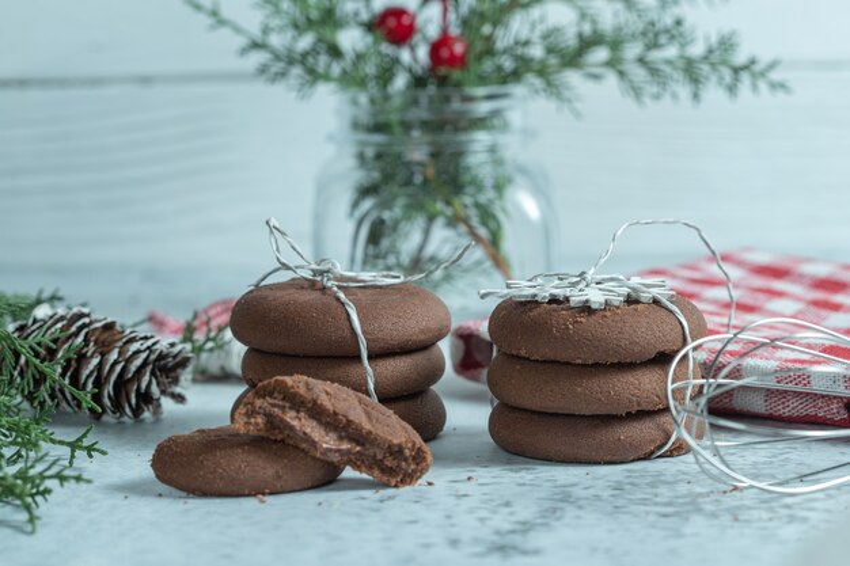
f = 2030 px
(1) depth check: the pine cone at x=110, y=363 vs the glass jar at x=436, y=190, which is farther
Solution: The glass jar lies farther out.
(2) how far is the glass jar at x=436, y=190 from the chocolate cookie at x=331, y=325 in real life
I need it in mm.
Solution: About 183 millimetres, straight-line.
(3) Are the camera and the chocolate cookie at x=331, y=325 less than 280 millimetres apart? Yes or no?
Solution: No.
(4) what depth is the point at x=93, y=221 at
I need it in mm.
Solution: Its depth is about 973 millimetres.
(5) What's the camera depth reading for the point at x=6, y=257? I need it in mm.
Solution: That's 973 millimetres.
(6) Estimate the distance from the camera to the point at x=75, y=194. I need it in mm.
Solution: It's about 972 millimetres away.
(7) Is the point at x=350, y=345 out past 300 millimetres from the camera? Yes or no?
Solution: Yes.
